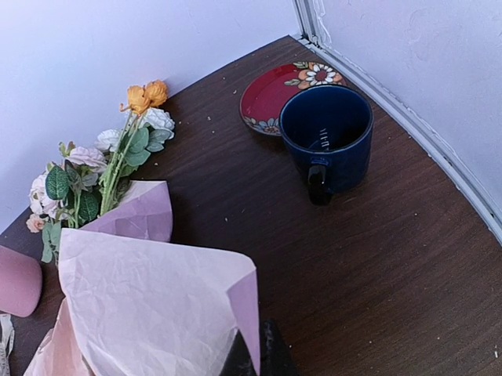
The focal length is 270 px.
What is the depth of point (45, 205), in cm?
30.5
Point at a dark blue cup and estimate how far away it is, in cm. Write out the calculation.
Position in the image: (326, 121)
Endpoints: (311, 88), (355, 186)
Span in pixels = √((355 − 311)² + (186 − 88)²) = 107 px
Real span ≈ 11.1 cm
Distance = focal length × real span ÷ span in pixels = 270 × 11.1 ÷ 107 = 28.0 cm
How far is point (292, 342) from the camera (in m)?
0.220
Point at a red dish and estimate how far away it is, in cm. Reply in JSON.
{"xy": [267, 94], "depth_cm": 38.7}
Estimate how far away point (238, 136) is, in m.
0.374
